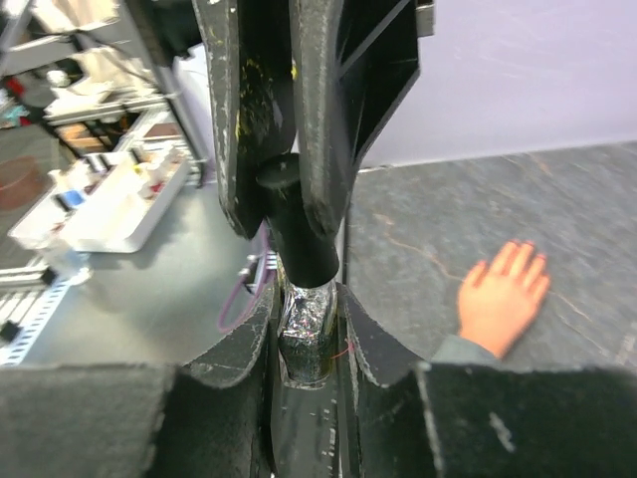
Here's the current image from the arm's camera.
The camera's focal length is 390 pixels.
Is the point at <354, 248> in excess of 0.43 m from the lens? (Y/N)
Y

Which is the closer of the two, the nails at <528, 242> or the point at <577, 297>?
The point at <577, 297>

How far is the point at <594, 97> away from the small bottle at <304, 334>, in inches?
Roughly 31.3 in

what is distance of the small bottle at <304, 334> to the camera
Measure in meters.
Roughly 0.109 m

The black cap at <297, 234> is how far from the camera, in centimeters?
Roughly 9.8 cm

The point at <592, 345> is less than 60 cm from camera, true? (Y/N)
Y

